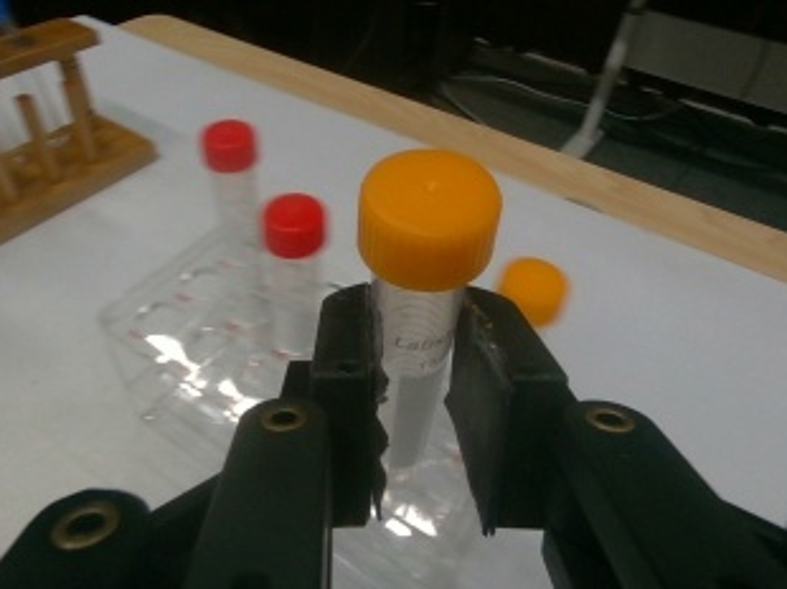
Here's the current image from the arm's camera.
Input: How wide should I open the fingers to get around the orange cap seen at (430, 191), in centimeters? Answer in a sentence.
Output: The span of the orange cap seen at (430, 191) from edge to edge is 1.7 centimeters.
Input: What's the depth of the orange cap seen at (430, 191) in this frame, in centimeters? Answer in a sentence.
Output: From where the picture was taken, the orange cap seen at (430, 191) is about 6.5 centimeters away.
